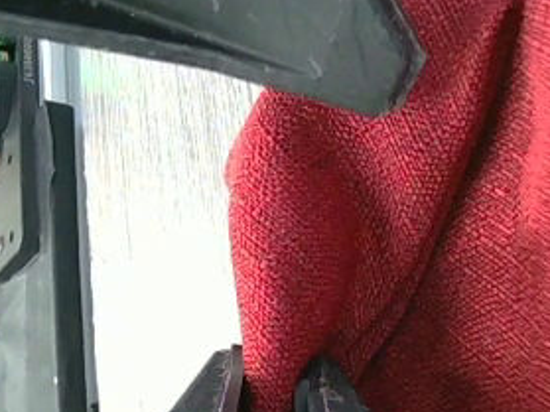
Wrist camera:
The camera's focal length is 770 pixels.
Q1. I'd like the distance from the camera to pixel (x=180, y=353).
A. 7.8cm B. 23.2cm C. 4.5cm D. 13.4cm
A1. B. 23.2cm

Q2. In terms of distance from the camera, by what margin does pixel (x=22, y=109) exceed pixel (x=209, y=383)?
A. 24.9cm B. 16.4cm C. 37.8cm
A2. A. 24.9cm

Q3. Assess if pixel (x=133, y=209) is at a larger distance from the camera than pixel (x=259, y=245).
A. No B. Yes
A3. B. Yes

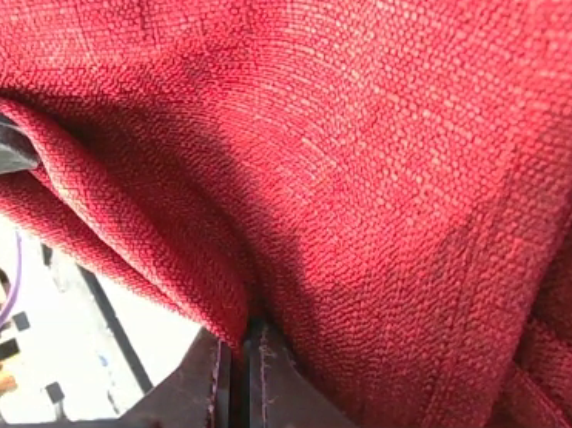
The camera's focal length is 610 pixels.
Q4. I'd like the distance from the camera to pixel (x=110, y=288).
A. 32.7cm B. 47.5cm
A4. A. 32.7cm

Q5. In terms of distance from the camera, by what margin does pixel (x=181, y=348) exceed pixel (x=167, y=245)?
A. 22.9cm B. 12.1cm C. 43.1cm
A5. B. 12.1cm

Q6. Assess if pixel (x=318, y=284) is at a larger distance from the camera than pixel (x=426, y=130).
A. Yes B. No
A6. A. Yes

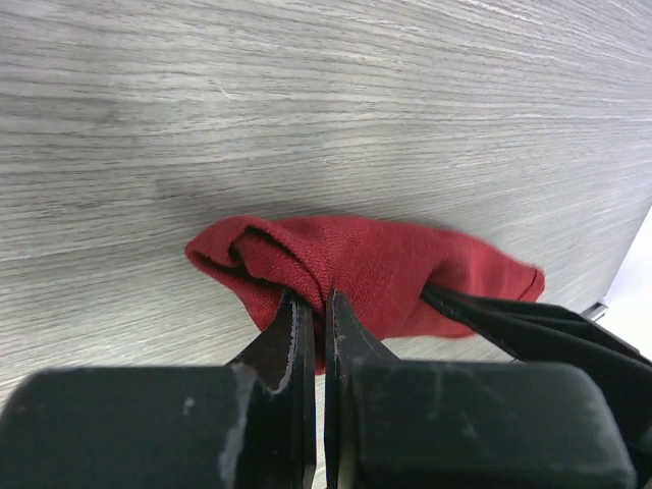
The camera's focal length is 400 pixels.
Q7. I'd like the distance from the camera to pixel (x=411, y=70).
A. 28.8cm B. 18.1cm
A7. B. 18.1cm

Q8. In terms of distance from the camera, by what margin does pixel (x=514, y=138) exceed pixel (x=468, y=58)?
A. 4.0cm B. 6.3cm C. 1.7cm D. 2.6cm
A8. B. 6.3cm

Q9. Assess if pixel (x=430, y=119) is at a larger distance from the camera than pixel (x=38, y=225).
A. Yes B. No
A9. A. Yes

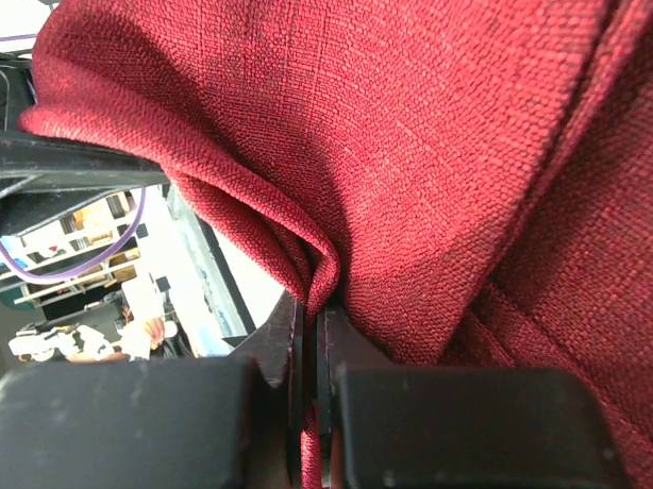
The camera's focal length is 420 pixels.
Q10. I'd like the distance from the camera to pixel (x=296, y=220).
A. 11.4cm B. 7.0cm
A10. A. 11.4cm

Q11. In terms of distance from the camera, by what margin does pixel (x=229, y=284) exceed pixel (x=331, y=208)?
A. 37.9cm B. 22.0cm C. 65.2cm D. 12.8cm
A11. B. 22.0cm

Q12. Assess if pixel (x=533, y=316) is at a larger distance from the camera than pixel (x=139, y=62).
A. No B. Yes
A12. A. No

